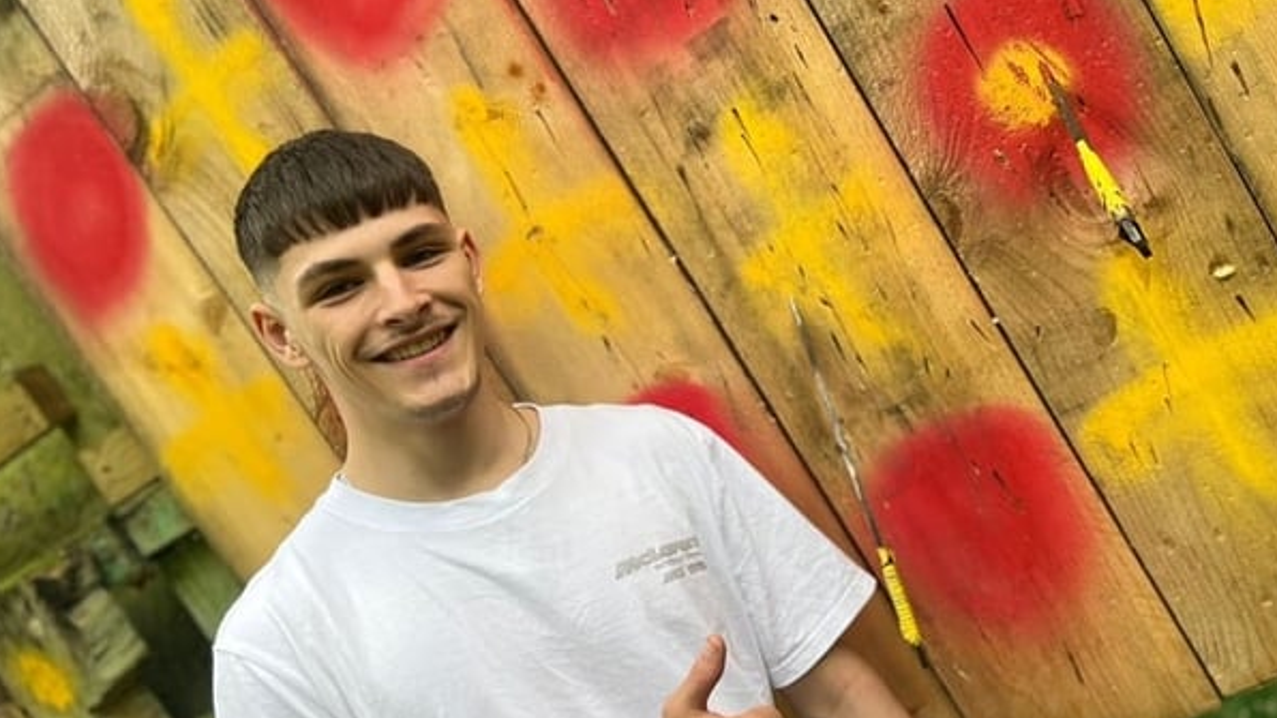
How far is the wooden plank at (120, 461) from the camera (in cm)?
197.9
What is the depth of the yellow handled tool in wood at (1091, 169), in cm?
149.3
